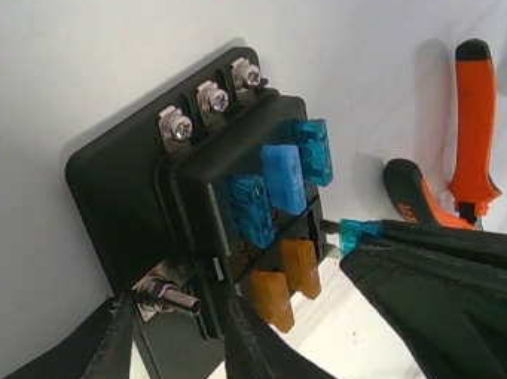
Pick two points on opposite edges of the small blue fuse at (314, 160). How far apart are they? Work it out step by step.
Actual size ≈ 1.8 cm
Opposite edges: (308, 120), (318, 184)
Size in the image = sqrt((318 - 308)^2 + (184 - 120)^2) = 65 px
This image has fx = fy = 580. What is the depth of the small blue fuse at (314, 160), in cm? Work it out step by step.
Distance from the camera = focal length * actual size / size in the image = 580 * 1.8 / 65 = 16.1 cm
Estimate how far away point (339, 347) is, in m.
0.258
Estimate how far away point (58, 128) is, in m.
0.127
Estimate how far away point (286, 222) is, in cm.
16.2
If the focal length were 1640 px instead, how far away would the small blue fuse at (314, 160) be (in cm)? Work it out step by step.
Distance from the camera = focal length * actual size / size in the image = 1640 * 1.8 / 65 = 45.4 cm
